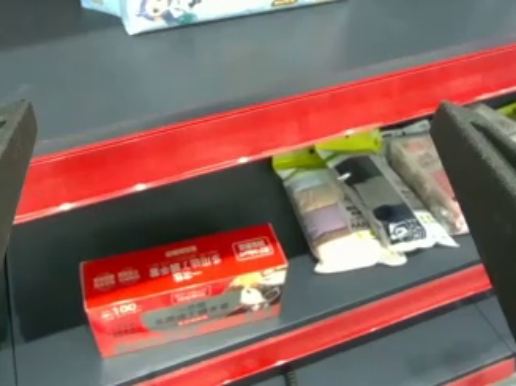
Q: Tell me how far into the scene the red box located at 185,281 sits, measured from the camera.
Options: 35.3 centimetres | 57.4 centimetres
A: 57.4 centimetres
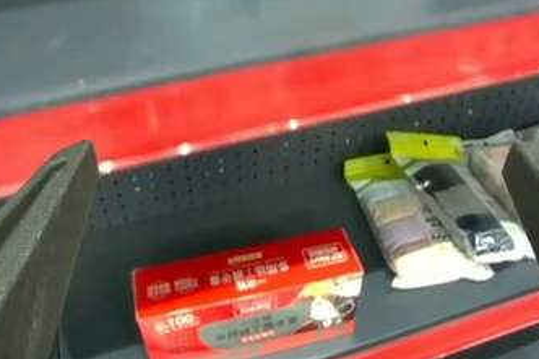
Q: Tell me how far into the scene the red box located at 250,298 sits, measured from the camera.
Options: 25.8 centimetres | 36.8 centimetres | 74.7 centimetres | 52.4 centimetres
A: 52.4 centimetres
